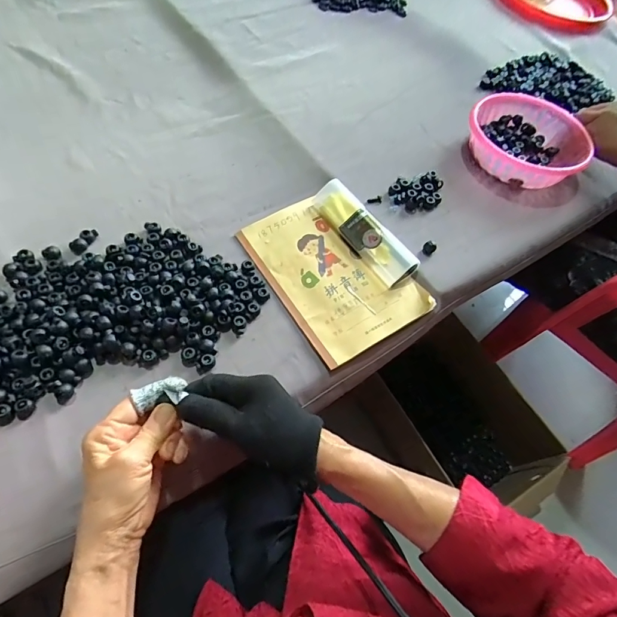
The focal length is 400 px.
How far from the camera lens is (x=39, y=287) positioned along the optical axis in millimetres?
416

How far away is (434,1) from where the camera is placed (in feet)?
2.931

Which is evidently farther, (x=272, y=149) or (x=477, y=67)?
(x=477, y=67)

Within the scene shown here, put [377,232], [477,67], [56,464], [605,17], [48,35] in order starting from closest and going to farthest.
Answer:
[56,464] → [377,232] → [48,35] → [477,67] → [605,17]

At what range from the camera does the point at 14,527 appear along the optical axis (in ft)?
1.019

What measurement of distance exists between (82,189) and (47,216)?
0.055 metres

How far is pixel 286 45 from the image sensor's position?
2.314ft

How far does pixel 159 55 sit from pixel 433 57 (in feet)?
1.621

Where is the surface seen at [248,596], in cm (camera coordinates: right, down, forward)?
(-5.6, 26.9, 37.4)

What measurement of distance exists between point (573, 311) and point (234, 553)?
65.7 cm

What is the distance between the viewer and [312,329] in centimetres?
43.4

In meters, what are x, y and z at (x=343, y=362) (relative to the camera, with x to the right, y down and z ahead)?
(0.036, 0.056, 0.415)

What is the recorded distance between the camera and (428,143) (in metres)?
0.599

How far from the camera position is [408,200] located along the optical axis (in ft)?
1.700

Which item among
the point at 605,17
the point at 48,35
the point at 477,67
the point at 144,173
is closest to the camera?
the point at 144,173

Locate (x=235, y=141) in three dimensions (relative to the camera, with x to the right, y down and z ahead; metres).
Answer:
(-0.105, -0.240, 0.574)

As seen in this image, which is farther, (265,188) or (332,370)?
(265,188)

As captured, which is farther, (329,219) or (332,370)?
(329,219)

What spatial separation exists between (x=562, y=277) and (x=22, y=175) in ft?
2.657

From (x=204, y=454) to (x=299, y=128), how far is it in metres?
0.475

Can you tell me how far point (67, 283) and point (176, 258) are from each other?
11.3 centimetres

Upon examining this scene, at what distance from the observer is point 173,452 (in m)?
0.323

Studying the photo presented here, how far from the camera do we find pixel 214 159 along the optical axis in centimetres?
55.7
